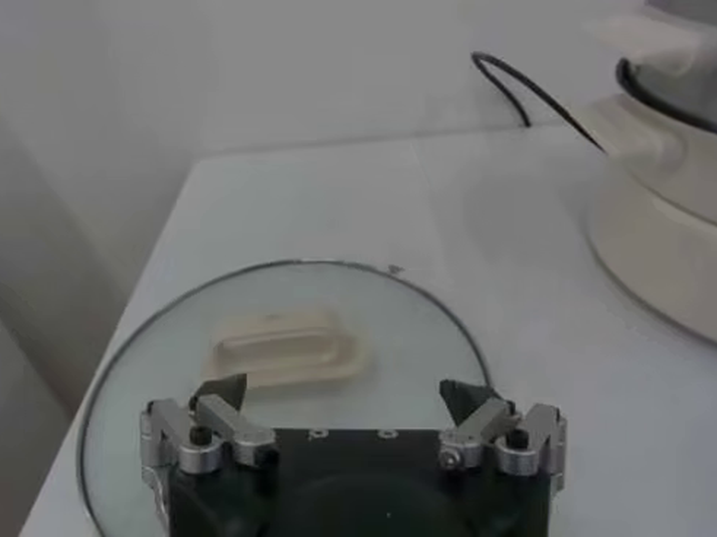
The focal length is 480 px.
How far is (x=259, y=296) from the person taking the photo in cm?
40.7

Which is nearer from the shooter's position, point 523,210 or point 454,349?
point 454,349

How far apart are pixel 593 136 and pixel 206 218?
37.9 cm

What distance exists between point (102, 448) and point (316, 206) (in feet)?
1.050

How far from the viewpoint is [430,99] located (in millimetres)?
628

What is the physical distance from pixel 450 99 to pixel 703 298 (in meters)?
0.392

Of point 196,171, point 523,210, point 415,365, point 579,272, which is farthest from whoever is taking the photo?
point 196,171

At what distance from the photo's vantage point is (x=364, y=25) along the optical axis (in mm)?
564

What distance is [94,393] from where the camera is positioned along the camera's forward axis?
33.6 cm

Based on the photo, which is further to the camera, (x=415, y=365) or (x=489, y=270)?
(x=489, y=270)

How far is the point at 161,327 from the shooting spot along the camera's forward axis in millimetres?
385

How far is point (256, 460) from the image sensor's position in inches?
5.55

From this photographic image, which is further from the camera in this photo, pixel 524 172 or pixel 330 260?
pixel 524 172

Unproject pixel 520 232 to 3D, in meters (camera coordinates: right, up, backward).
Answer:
(0.155, 0.034, -0.477)

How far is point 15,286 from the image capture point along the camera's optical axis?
0.710 meters

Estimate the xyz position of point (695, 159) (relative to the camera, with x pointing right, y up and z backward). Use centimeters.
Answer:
(20.5, 6.6, -30.9)

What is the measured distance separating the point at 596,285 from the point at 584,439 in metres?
0.153

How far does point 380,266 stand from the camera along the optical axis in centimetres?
44.6

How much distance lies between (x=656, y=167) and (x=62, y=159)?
0.658 meters

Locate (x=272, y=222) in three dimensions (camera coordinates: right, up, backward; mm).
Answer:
(-93, 49, -511)

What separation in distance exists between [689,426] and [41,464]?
80.2 cm

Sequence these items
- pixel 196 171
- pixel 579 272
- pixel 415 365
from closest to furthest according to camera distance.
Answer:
pixel 415 365 < pixel 579 272 < pixel 196 171

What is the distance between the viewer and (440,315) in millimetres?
380
